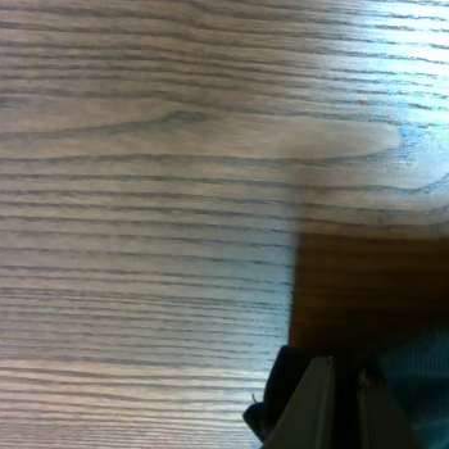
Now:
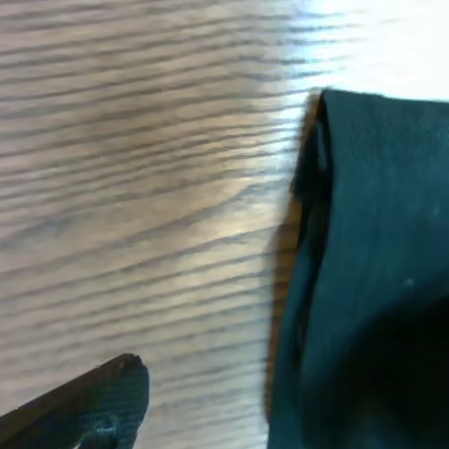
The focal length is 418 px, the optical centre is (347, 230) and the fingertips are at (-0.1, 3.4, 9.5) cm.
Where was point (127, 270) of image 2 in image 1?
[52, 161]
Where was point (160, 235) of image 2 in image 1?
[87, 136]
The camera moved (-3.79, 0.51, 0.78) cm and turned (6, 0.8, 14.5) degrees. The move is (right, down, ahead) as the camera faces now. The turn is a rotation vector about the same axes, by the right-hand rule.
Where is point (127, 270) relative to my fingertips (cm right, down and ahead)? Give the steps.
Same point in image 1: (52, 161)
Lens distortion: small
Corrected for the turn = (52, 161) rotated by (-6, -0.8, -14.5) degrees = (41, 281)
Shift in x = 41 - 127 = -86 px
Pixels from centre = 41 - 347 = -306 px
Depth = (focal length × move right - pixels from centre × move ahead) / shift = (418 × (-3.79) - (-306) × 0.78) / (-86) = (-1584.22 - (-238.68)) / (-86) = -1345.54 / (-86) = 15.6 cm
Right of the camera = (x - centre x) × depth / focal length = (127 - 347) × 15.6 / 418 = -8.2 cm
Down from the camera = (y - centre y) × depth / focal length = (270 - 230) × 15.6 / 418 = 1.5 cm
Offset = (right, down, depth) - fingertips = (-8.2, 1.5, 15.6) - (-0.1, 3.4, 9.5) = (-8.1, -1.9, 6.1) cm
Between the fingers? no
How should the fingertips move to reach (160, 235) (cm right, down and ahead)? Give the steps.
Same point in image 1: (87, 136)
Lens distortion: small
Corrected for the turn = (87, 136) rotated by (-6, -0.8, -14.5) degrees = (72, 248)
Shift in x = 72 - 160 = -88 px
Pixels from centre = 72 - 347 = -275 px
Depth = (focal length × move right - pixels from centre × move ahead) / shift = (418 × (-3.79) - (-275) × 0.78) / (-88) = (-1584.22 - (-214.5)) / (-88) = -1369.72 / (-88) = 15.6 cm
Right of the camera = (x - centre x) × depth / focal length = (160 - 347) × 15.6 / 418 = -7.0 cm
Down from the camera = (y - centre y) × depth / focal length = (235 - 230) × 15.6 / 418 = 0.2 cm
Offset = (right, down, depth) - fingertips = (-7.0, 0.2, 15.6) - (-0.1, 3.4, 9.5) = (-6.9, -3.2, 6.1) cm
Between the fingers? no
